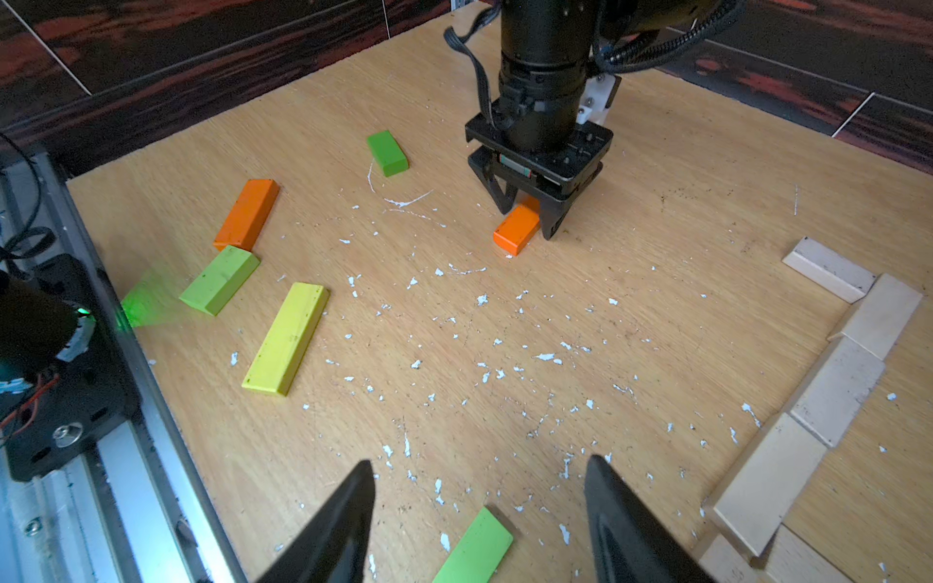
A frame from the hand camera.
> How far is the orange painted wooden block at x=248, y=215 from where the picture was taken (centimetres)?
Depth: 33.6 centimetres.
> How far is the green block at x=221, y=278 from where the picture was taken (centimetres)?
Depth: 29.7 centimetres.
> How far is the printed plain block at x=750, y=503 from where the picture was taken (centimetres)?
Depth: 20.3 centimetres.
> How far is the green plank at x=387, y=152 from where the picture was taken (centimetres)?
Depth: 38.5 centimetres.
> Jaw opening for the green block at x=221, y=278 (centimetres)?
About 3.5 centimetres across.
